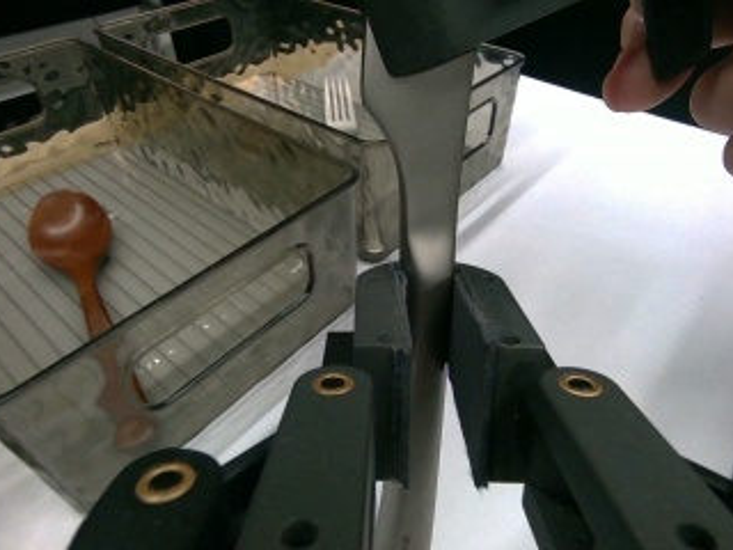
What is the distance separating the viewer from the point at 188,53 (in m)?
0.42

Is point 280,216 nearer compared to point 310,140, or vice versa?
point 310,140

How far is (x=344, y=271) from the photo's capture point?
9.27 inches

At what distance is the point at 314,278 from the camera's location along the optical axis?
0.709ft

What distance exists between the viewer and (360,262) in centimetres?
28.3

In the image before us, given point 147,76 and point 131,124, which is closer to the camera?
point 147,76

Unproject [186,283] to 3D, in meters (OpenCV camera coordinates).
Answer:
(-0.058, 0.003, 0.161)

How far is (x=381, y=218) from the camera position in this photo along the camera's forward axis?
26.6cm

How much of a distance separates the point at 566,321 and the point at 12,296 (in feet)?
0.94

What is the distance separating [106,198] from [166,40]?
150 mm

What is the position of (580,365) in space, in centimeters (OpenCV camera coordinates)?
(10.2, 4.3, 23.3)

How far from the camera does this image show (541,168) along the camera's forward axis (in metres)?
0.35

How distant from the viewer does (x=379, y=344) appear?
72 millimetres

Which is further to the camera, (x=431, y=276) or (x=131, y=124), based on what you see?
(x=131, y=124)

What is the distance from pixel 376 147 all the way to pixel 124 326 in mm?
133

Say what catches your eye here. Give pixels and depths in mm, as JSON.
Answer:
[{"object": "fork", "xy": [340, 104], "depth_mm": 425}, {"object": "flat metal utensil", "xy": [424, 173], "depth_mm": 87}]

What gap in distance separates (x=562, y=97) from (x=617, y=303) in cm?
25.0

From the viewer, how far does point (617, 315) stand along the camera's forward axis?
0.839 feet
